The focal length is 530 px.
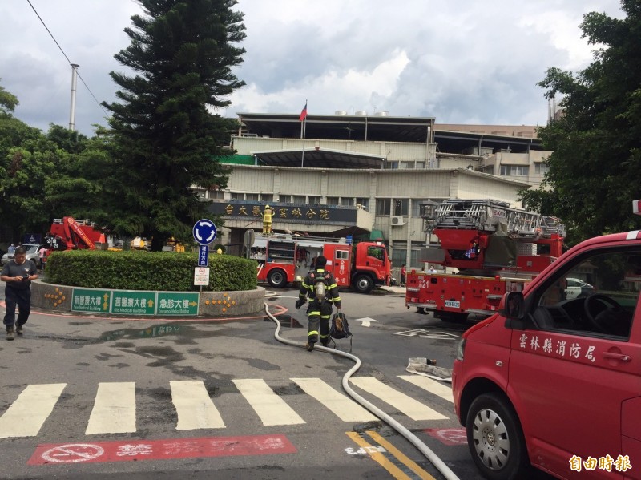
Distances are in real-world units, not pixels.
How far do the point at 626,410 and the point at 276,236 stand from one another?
2477 centimetres

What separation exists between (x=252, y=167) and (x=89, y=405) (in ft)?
122

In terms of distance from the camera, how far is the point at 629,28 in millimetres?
11422

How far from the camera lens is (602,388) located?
10.6 ft

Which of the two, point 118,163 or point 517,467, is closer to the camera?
point 517,467

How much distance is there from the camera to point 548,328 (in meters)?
3.91

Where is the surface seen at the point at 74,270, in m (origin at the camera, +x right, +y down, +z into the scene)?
(-6.43, 0.80, 13.99)

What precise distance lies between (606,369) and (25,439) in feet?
15.9

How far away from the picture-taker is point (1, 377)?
23.5ft

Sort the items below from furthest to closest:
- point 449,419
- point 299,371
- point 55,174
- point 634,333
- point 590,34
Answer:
point 55,174 → point 590,34 → point 299,371 → point 449,419 → point 634,333

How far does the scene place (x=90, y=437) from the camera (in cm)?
504

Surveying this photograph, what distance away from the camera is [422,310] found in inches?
666

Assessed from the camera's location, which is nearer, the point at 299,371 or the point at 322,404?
the point at 322,404

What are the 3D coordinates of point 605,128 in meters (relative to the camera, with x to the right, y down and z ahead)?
(6.34, -2.48, 11.89)

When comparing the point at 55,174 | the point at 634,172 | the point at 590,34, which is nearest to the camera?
the point at 634,172

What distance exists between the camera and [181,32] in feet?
52.0

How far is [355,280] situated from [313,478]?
23.5 meters

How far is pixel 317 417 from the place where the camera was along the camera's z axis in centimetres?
590

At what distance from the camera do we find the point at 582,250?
3855 millimetres

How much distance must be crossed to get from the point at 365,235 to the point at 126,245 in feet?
66.8

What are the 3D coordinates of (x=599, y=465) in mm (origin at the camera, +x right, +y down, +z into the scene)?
(1696, 1372, 3244)

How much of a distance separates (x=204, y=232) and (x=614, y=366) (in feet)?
37.9

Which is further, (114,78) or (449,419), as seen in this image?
(114,78)
